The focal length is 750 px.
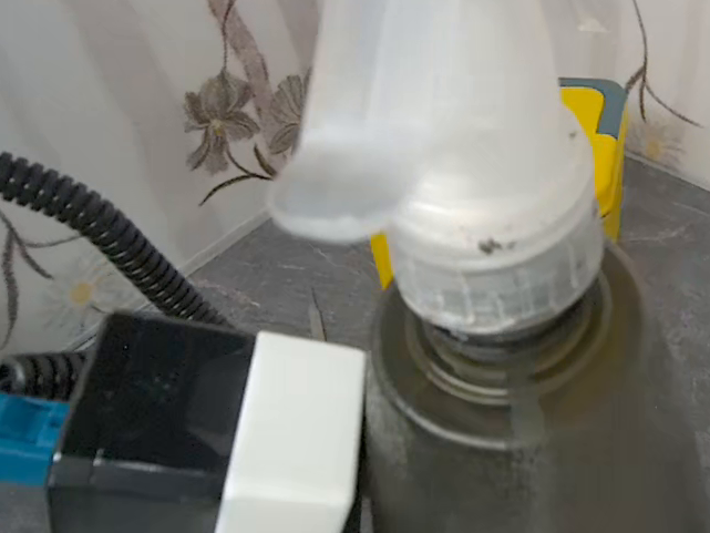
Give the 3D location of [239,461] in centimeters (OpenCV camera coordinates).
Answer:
(-1.6, 2.8, 12.6)

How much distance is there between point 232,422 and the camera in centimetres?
13.0

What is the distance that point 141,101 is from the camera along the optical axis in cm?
76.2

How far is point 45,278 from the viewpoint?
0.783m

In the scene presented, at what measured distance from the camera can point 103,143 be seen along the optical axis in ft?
2.485

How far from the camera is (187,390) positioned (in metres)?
0.134

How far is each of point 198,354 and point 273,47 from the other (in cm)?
72.6

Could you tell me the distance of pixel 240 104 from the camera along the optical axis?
828 millimetres

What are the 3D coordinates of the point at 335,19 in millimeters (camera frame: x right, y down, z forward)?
(-1, -26, 85)

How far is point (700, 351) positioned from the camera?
1.948 feet

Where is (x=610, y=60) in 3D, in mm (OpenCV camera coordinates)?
(278, -208, 764)

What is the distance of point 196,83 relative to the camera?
2.591ft

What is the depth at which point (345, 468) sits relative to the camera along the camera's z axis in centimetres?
12.7
